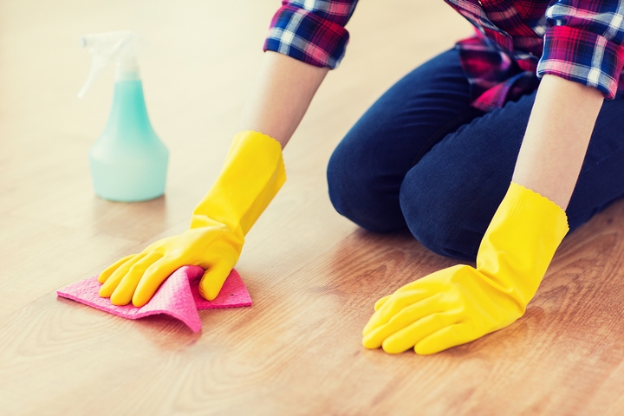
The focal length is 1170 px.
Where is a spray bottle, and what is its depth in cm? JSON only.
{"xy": [125, 126], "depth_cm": 164.3}
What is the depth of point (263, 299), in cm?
140.7
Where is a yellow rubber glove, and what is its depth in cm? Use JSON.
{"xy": [471, 287], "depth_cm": 131.0}
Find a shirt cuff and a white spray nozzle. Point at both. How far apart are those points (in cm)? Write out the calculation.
Shirt cuff: at (307, 37), depth: about 148.5 cm
White spray nozzle: at (111, 54), depth: about 159.4 cm
Difference in the image plane: about 26.8 cm
Depth difference = 159.4 - 148.5 = 10.9 cm
Distance = sqrt(difference in the image plane^2 + depth difference^2) = sqrt(26.8^2 + 10.9^2) = 28.9 cm
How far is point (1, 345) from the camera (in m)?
1.29
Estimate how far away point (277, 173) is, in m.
1.50
